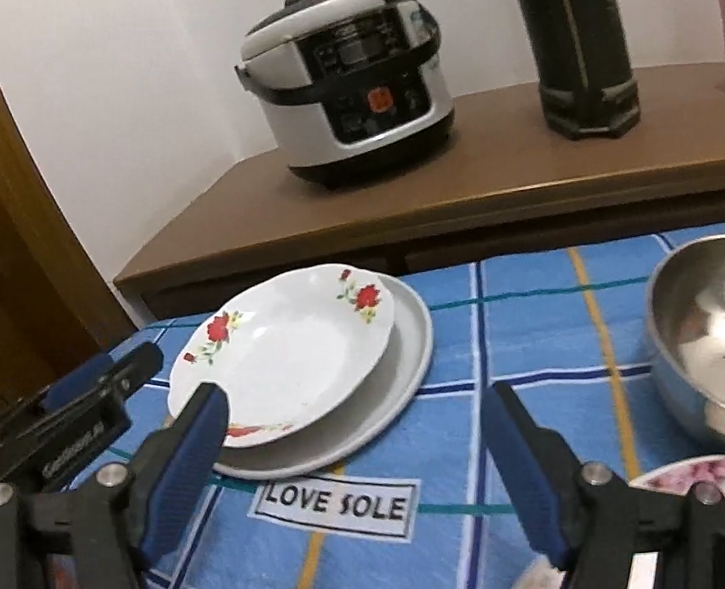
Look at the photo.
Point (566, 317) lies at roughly 255 mm from the camera.
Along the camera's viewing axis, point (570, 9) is 270 mm out.
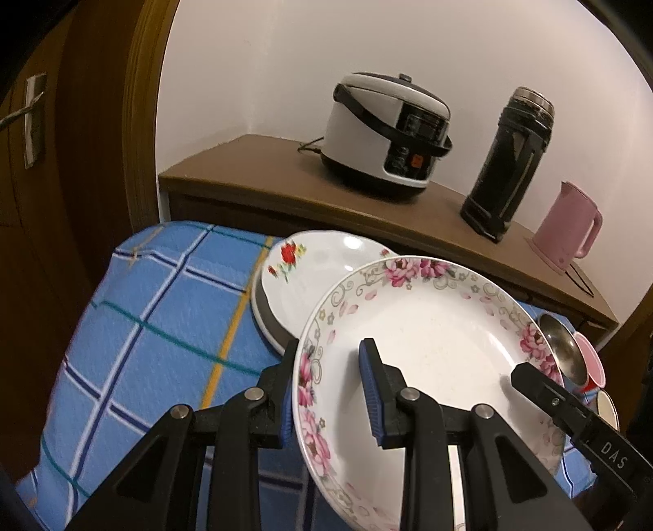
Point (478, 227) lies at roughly 419 mm from the camera.
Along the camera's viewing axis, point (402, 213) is 372 mm out.
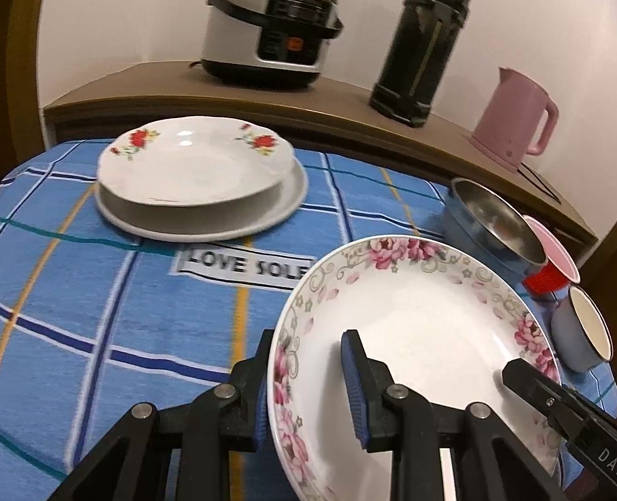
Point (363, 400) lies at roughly 75 mm from the camera.
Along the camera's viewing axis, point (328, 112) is 337 mm out.
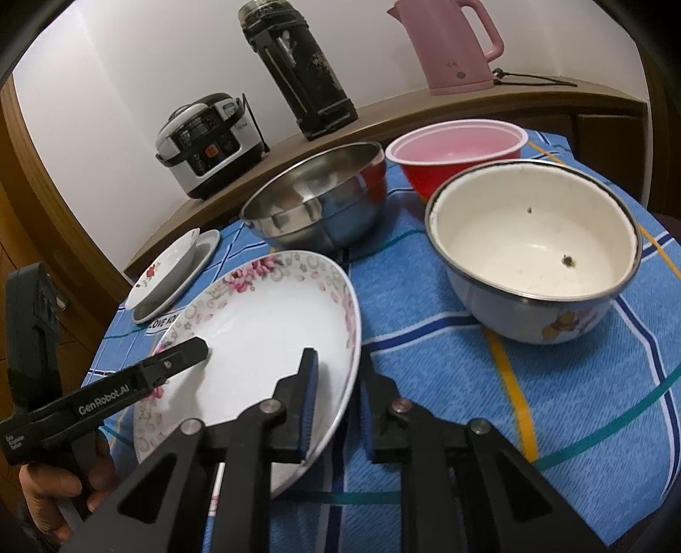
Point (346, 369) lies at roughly 119 mm from the camera.
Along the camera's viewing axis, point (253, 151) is 475 mm out.
